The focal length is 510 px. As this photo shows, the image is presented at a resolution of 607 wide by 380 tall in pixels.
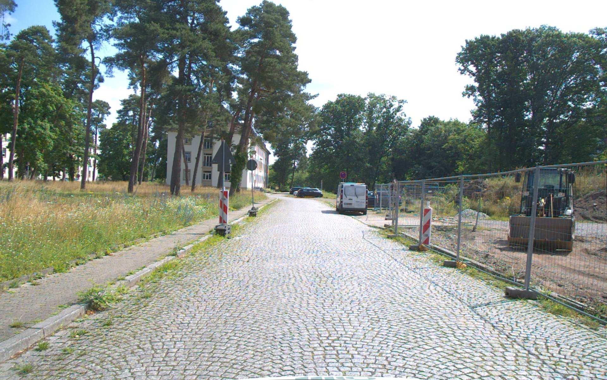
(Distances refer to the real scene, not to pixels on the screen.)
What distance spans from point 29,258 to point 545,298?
789 centimetres

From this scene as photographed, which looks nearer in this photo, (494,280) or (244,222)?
(494,280)

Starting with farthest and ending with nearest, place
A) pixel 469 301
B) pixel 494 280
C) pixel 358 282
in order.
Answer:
pixel 494 280 > pixel 358 282 > pixel 469 301

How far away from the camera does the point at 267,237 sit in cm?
1606

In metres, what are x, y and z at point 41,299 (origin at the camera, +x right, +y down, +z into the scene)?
(-3.42, 1.37, 6.53)

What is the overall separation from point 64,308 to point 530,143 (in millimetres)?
81101

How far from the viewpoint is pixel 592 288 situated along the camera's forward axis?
373 inches

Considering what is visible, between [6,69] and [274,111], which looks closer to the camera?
[274,111]

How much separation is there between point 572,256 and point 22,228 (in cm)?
1339

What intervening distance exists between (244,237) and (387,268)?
23.0 ft

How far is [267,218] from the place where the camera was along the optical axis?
25713mm

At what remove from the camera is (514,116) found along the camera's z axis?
260 feet

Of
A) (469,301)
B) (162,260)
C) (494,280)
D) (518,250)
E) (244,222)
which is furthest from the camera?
(244,222)

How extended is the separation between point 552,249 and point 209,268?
10.8 m

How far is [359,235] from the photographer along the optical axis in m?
17.8

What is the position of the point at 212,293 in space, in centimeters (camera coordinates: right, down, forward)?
(-139, 146, 740)

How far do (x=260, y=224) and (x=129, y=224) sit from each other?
8.62 meters

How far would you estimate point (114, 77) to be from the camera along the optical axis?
50.6 meters

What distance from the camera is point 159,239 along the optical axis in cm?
1399

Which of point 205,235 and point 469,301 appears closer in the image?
point 469,301

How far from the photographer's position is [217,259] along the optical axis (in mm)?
11017

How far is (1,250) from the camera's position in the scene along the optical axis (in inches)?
302

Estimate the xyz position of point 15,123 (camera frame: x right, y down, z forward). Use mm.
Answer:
(-37943, -7745, 66086)
